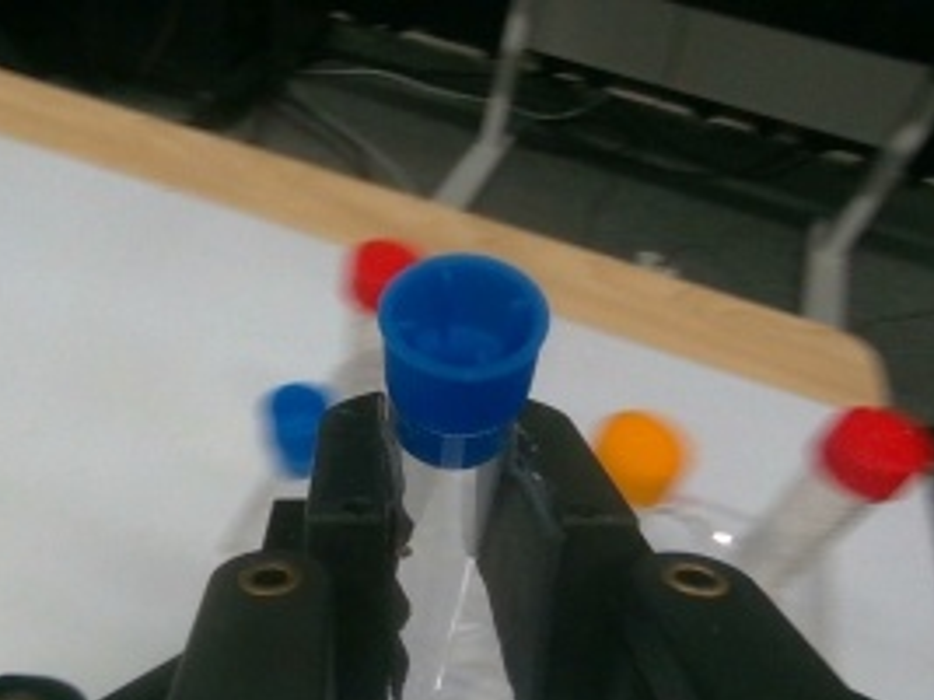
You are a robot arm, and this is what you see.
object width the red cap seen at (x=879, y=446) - 22 mm
